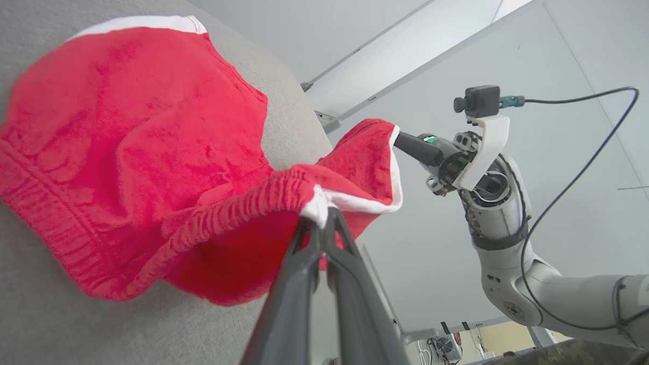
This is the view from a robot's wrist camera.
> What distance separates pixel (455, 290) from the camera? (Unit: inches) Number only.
37.7
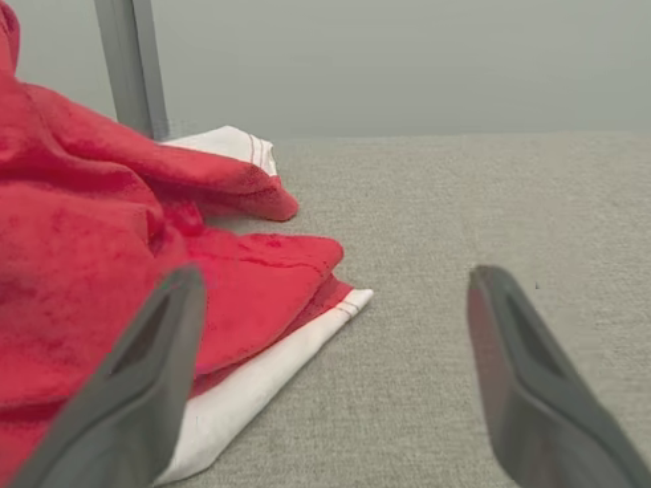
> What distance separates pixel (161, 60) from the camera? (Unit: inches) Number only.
27.5
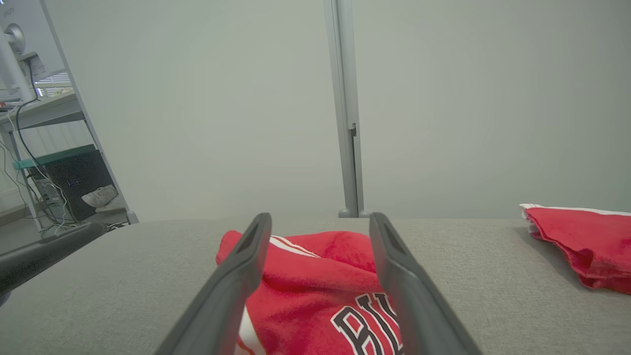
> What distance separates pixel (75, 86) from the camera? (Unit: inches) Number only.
34.3
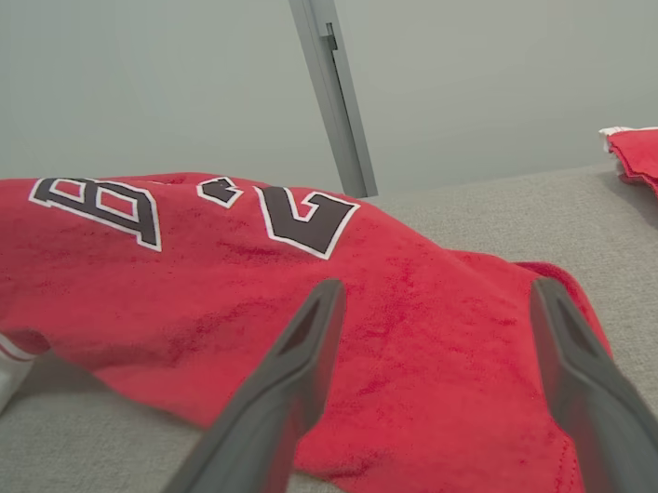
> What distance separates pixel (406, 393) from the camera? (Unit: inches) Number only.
7.5
